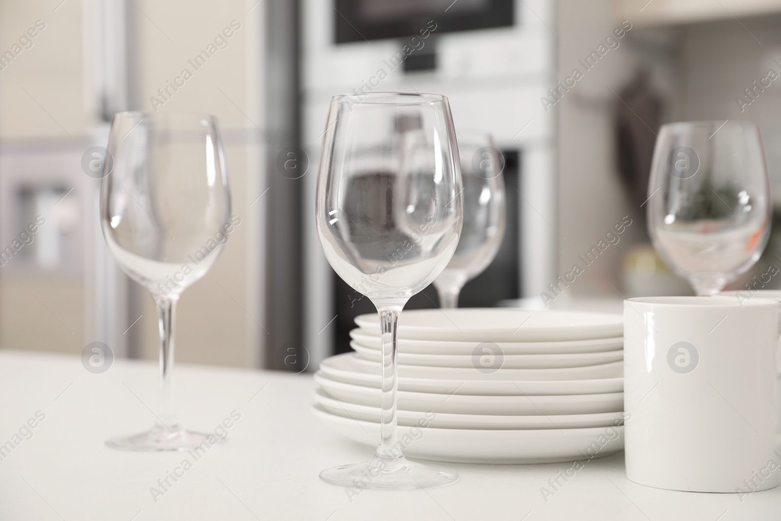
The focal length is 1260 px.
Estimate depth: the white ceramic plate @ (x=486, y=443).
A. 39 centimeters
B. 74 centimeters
B
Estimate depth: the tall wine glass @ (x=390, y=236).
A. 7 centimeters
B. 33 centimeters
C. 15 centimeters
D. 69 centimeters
D
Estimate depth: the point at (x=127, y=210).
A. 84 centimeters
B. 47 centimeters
A
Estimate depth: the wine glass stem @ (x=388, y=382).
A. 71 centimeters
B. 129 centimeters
A
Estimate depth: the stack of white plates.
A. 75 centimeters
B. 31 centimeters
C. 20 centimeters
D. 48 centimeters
A
